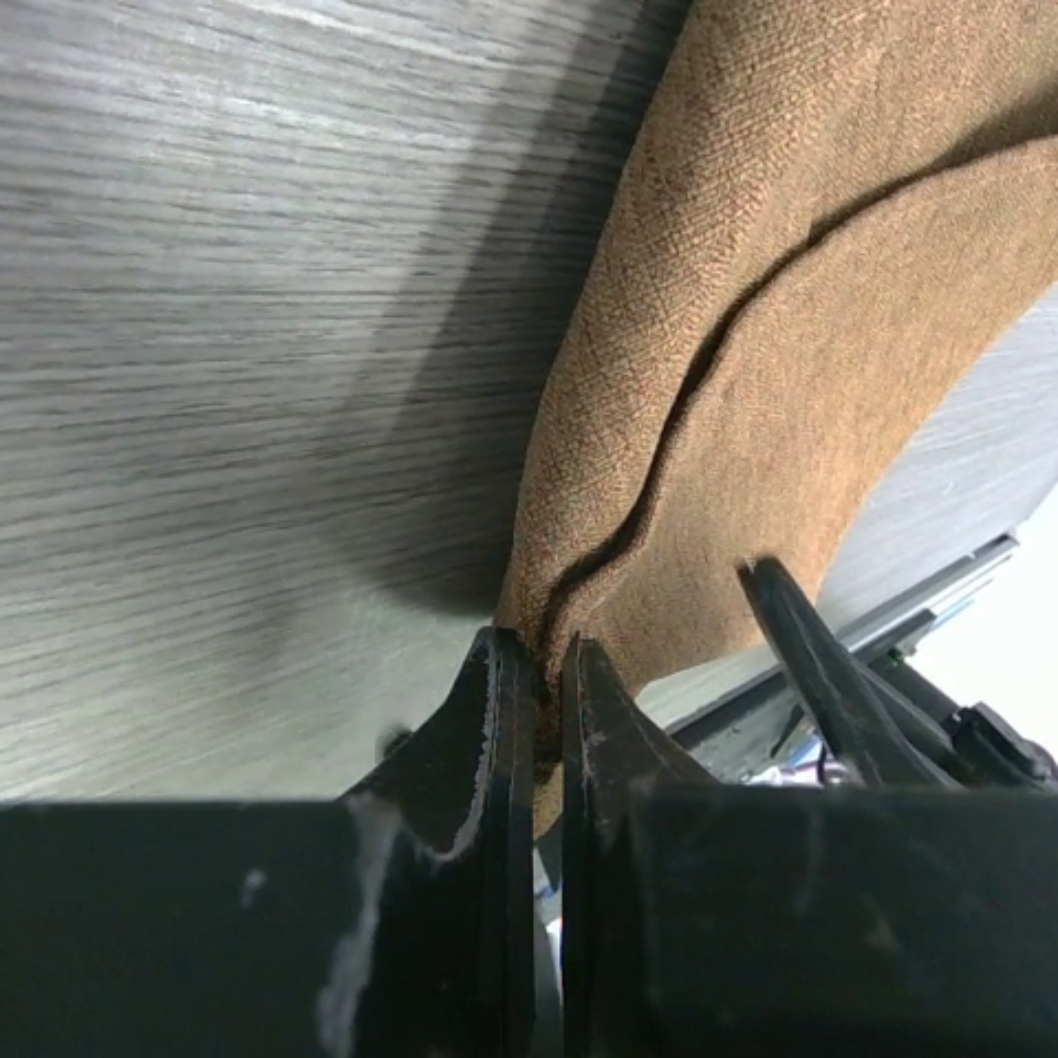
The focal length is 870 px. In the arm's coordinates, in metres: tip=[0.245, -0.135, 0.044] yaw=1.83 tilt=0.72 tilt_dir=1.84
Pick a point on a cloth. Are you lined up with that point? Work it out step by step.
Cloth: at (860, 181)
Spot straight below the gripper: (424, 524)
Gap right in the image ≈ 0.117 m
Gap up in the image ≈ 0.032 m
Image right, in the arm's axes = (cos(yaw), sin(yaw)) = (cos(1.83), sin(1.83)) = (-0.256, 0.967)
Image up, in the arm's axes = (-sin(yaw), cos(yaw)) = (-0.967, -0.256)
Move = gap right * image right + gap up * image up = 0.117 * (-0.256, 0.967) + 0.032 * (-0.967, -0.256) = (-0.061, 0.105) m
Target = tip + move = (0.245, -0.135) + (-0.061, 0.105) = (0.184, -0.030) m
Length of the move = sqrt((-0.061)^2 + 0.105^2) = 0.121 m
Lined up (within 0.02 m)? 0.121 >= 0.02, so no
